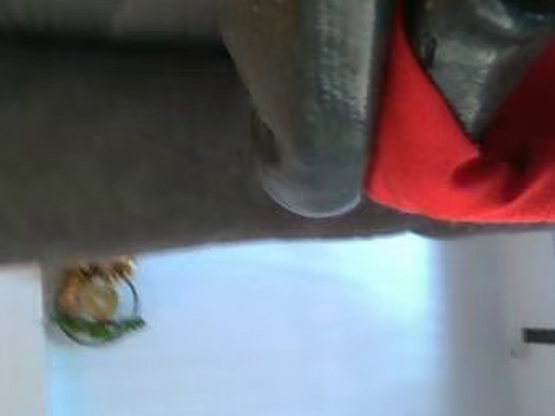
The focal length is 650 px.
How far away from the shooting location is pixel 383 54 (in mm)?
59

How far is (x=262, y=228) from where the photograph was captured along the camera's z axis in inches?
29.01

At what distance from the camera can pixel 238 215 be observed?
70.3 cm

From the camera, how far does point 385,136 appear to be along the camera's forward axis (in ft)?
0.217

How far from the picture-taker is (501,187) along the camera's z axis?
0.223ft

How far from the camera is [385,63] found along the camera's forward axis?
5.9cm
